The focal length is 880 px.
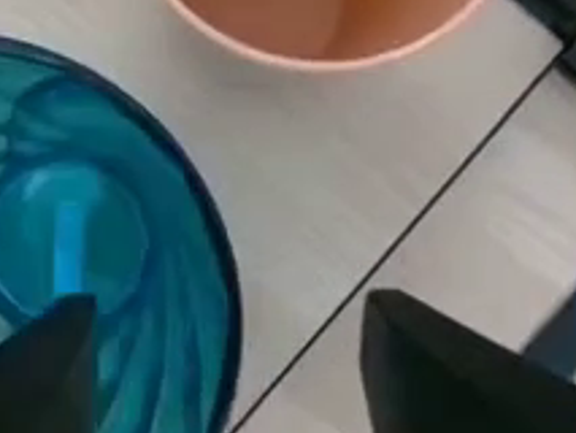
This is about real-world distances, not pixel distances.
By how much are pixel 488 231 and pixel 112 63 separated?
0.154 meters

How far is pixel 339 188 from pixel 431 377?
0.202m

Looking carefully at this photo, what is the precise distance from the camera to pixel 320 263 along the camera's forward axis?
0.289 meters

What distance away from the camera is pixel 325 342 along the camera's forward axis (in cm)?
33.7

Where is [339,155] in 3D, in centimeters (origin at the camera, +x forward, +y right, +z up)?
(28.8, 1.5, 2.0)

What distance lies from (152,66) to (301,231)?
0.236 feet

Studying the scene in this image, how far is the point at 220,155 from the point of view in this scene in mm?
283

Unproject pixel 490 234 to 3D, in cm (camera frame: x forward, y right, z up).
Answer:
(34.1, 7.3, -0.6)

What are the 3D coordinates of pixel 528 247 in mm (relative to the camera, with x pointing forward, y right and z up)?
(343, 87, -11)

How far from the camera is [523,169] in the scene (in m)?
0.340

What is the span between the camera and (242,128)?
0.283 metres

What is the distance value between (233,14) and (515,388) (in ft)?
0.709

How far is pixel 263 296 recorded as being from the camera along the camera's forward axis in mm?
288

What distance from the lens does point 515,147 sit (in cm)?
33.9

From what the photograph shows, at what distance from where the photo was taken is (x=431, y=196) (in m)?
0.294

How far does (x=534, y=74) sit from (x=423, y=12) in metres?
0.120

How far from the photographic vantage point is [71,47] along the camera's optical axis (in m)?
0.275
